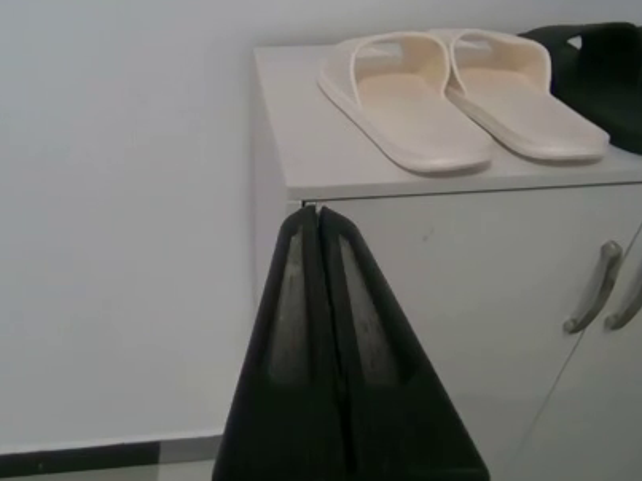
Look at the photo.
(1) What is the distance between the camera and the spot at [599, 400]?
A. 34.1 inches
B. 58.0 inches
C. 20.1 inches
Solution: C. 20.1 inches
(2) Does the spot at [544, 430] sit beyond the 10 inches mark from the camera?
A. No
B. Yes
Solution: B. Yes
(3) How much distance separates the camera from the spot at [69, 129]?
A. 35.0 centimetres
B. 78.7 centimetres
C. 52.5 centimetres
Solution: C. 52.5 centimetres
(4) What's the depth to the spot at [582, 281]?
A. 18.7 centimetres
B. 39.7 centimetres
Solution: B. 39.7 centimetres
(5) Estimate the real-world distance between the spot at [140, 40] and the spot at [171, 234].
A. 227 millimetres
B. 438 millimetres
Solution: A. 227 millimetres
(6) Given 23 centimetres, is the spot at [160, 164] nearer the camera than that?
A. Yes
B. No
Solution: B. No
